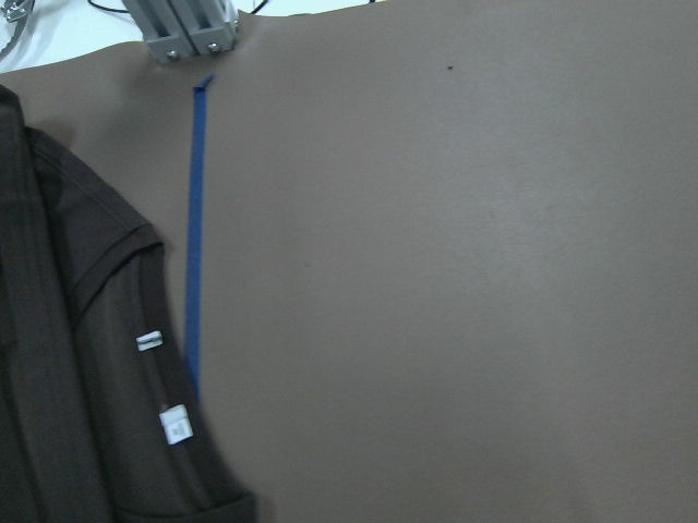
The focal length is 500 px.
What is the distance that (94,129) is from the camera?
38.2cm

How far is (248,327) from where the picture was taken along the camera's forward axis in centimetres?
30.2

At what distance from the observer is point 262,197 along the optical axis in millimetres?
337

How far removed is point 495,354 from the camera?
0.275 meters

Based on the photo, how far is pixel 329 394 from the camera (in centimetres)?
27.9

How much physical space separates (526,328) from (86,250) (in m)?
0.284

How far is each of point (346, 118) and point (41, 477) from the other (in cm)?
28.8

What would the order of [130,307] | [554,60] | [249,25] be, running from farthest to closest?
[249,25]
[554,60]
[130,307]

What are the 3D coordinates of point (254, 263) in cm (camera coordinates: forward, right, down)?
(31.9, -6.0, 0.2)

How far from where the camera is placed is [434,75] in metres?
0.358

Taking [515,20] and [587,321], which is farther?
[515,20]

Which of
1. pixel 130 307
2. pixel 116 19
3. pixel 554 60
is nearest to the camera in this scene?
pixel 130 307

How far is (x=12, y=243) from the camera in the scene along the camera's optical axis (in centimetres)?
33.2

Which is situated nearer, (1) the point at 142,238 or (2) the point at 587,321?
(2) the point at 587,321

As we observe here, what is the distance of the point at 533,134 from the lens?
0.327 m

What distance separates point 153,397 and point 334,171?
17.8 cm

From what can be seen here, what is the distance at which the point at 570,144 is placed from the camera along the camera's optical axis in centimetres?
32.1

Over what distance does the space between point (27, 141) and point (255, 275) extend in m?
0.214

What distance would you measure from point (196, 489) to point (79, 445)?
0.074 metres

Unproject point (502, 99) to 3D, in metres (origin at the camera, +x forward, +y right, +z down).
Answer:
(0.341, 0.103, -0.109)

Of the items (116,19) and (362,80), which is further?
(116,19)

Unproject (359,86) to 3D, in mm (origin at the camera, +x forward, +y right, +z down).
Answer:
(363, 6, -125)

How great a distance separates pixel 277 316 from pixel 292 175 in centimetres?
9.8
